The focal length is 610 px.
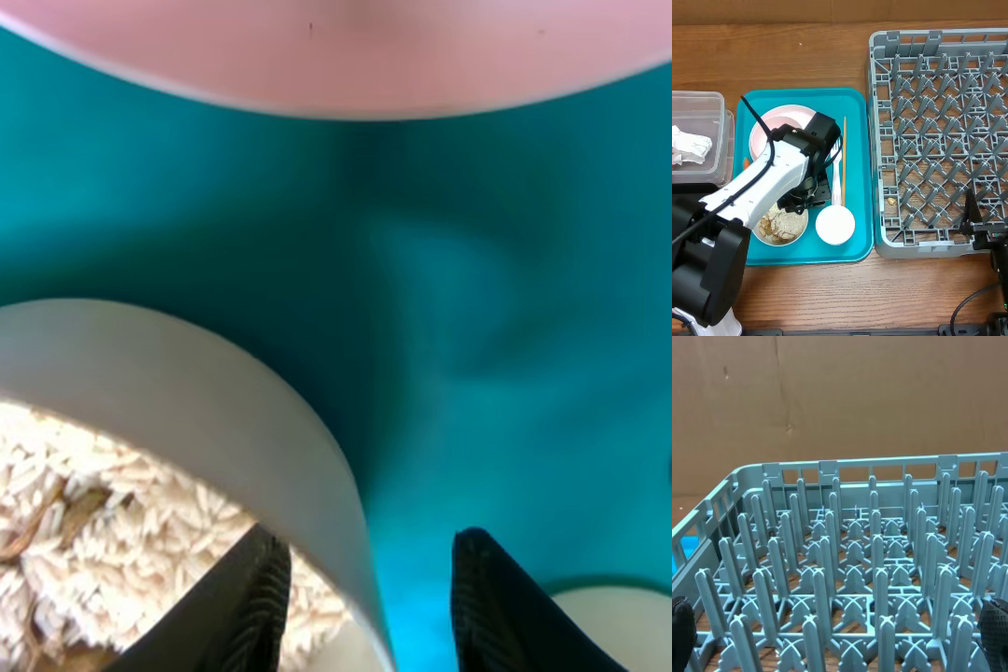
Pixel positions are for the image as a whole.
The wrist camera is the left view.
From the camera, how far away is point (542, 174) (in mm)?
95

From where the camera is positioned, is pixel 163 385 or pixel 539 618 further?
pixel 163 385

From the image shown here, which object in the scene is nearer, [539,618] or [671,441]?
[539,618]

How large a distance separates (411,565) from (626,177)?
0.311 feet

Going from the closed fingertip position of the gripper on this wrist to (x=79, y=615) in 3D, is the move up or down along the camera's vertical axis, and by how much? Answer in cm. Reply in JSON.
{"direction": "down", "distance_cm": 2.1}

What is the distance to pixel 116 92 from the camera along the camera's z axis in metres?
0.098

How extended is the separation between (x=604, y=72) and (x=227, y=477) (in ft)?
0.226

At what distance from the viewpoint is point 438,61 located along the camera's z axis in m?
0.074

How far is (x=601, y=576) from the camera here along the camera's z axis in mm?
133

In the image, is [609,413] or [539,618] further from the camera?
[609,413]

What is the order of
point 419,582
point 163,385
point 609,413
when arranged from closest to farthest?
1. point 163,385
2. point 609,413
3. point 419,582

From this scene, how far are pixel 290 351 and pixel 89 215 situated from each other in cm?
4.3

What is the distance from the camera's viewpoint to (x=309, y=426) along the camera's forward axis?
0.367 ft

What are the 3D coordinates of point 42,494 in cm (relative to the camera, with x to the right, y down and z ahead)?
(-5.4, 2.9, 11.5)

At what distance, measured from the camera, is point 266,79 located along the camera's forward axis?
75 millimetres

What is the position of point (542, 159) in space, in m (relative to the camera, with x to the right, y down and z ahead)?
(0.033, -0.028, 0.094)

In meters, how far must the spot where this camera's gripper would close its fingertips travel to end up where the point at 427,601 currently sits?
0.060

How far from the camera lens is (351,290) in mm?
108

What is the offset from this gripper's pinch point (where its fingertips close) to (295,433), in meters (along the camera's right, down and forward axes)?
(-0.011, -0.017, 0.009)

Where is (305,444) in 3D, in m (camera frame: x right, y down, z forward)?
(-0.005, 0.019, 0.104)

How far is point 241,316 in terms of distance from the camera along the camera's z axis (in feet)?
0.372

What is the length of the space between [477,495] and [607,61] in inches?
3.45

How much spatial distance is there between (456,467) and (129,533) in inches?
2.52

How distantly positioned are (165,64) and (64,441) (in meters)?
0.069

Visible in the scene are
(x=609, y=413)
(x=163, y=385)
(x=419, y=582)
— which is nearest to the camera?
(x=163, y=385)

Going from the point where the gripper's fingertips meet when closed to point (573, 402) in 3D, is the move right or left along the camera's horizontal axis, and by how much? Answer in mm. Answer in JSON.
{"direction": "right", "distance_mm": 41}

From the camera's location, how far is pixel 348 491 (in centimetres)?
11.2
